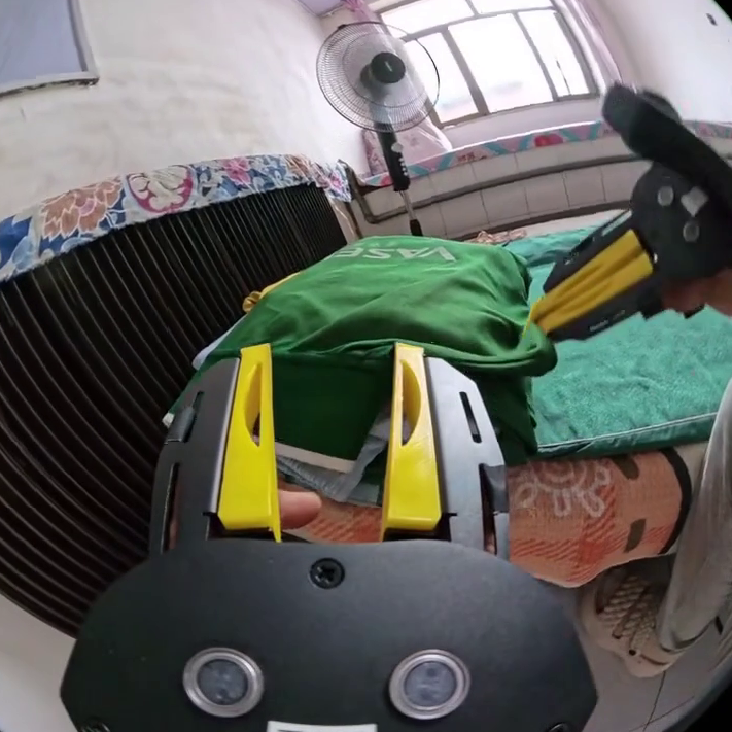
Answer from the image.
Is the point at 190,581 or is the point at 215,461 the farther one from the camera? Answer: The point at 215,461.
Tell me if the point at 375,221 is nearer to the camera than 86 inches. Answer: Yes.
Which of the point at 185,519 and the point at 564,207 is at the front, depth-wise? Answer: The point at 185,519.
